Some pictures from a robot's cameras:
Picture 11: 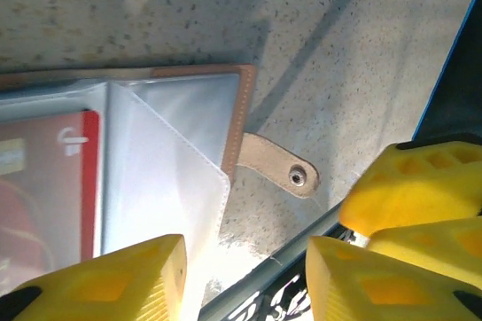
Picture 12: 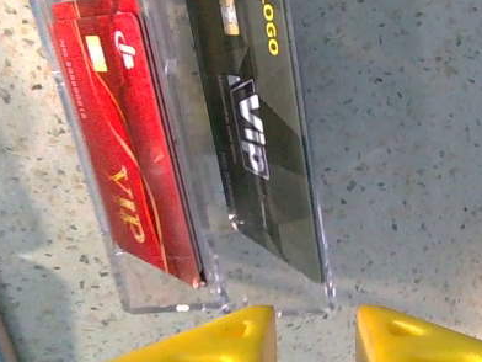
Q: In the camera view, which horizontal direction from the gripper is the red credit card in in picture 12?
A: Left.
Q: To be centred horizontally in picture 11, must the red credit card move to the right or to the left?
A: Right.
